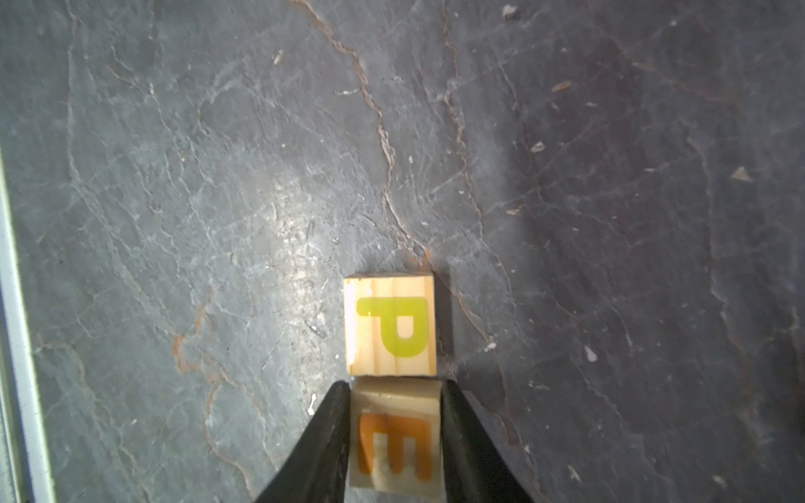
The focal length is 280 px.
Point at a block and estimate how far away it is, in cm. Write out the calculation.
Position in the image: (390, 313)
Opposite edges: (345, 326), (435, 324)
Span in pixels = sqrt((435 - 345)^2 + (326 - 324)^2) = 90 px
Real span ≈ 2.9 cm
Depth = focal length * real span / span in pixels = 280 * 2.9 / 90 = 9.0 cm
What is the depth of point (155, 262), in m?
0.113
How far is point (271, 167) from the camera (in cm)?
10.9
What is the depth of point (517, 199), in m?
0.102
